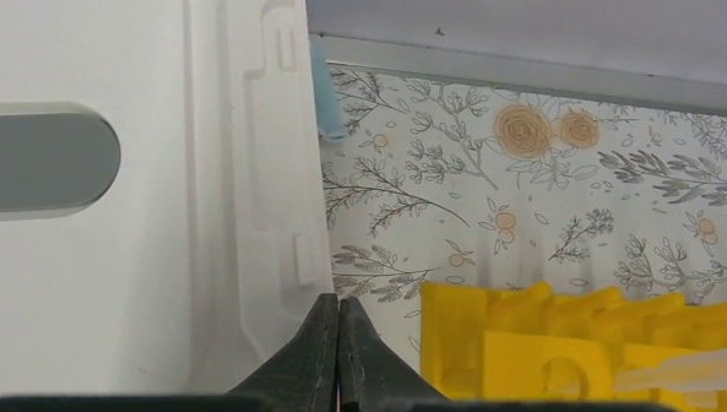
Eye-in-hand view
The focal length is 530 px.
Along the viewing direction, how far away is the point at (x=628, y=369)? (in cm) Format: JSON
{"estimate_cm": 22}
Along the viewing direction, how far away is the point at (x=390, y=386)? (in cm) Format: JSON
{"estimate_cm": 8}
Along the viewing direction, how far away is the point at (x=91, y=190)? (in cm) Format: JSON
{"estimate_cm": 15}
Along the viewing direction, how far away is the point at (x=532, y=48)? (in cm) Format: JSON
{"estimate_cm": 38}
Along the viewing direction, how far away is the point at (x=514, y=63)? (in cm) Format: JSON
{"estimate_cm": 38}
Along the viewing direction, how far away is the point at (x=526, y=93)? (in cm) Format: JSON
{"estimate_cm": 37}
